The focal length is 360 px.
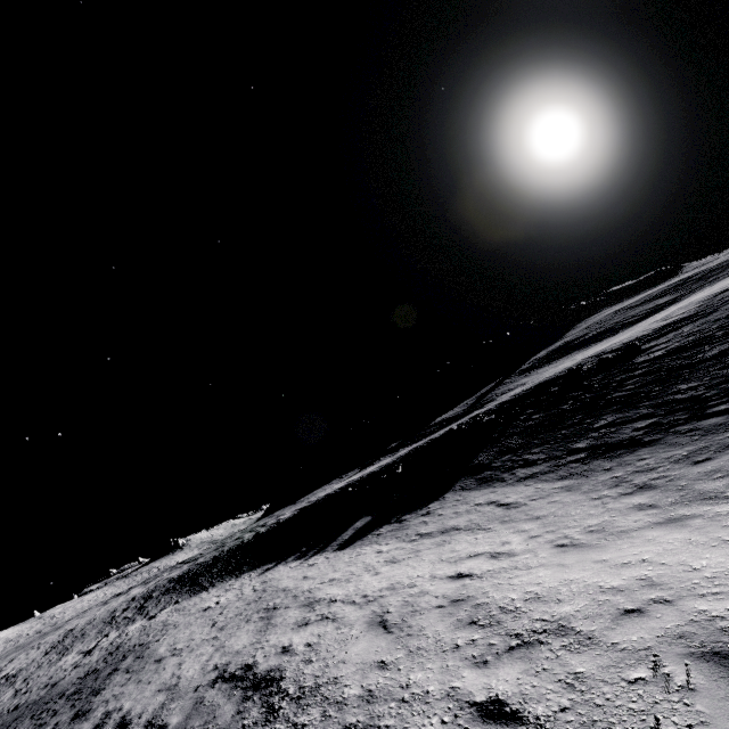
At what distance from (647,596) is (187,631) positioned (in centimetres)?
1574

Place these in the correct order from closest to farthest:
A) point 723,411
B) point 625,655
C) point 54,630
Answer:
point 625,655 < point 723,411 < point 54,630

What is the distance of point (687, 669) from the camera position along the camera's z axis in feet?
11.1

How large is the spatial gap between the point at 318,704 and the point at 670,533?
20.5 feet

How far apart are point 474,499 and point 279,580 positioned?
904 cm

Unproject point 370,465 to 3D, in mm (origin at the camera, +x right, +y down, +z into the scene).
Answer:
(662, 10656, 38531)

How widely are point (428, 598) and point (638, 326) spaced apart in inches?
1311

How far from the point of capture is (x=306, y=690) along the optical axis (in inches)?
237

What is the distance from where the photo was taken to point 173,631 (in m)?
14.9

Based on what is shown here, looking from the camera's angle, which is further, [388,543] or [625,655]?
[388,543]

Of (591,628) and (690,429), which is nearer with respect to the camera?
(591,628)

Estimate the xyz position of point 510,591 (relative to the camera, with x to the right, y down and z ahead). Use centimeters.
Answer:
(251, 389, 625)

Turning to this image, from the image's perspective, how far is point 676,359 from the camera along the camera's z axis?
1566 centimetres

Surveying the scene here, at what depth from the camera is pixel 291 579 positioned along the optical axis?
14820mm

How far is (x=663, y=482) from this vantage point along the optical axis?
8195 mm

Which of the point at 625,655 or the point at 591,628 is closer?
the point at 625,655

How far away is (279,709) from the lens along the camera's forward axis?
19.1 ft

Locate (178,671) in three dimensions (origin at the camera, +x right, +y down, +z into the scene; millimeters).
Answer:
(-5069, 8356, 9922)

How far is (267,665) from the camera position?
25.3 feet

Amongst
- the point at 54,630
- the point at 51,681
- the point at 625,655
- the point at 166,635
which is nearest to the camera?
the point at 625,655

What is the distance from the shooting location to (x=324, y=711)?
5.25m

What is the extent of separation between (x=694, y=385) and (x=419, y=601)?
12031 millimetres

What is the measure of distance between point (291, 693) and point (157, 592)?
84.2ft
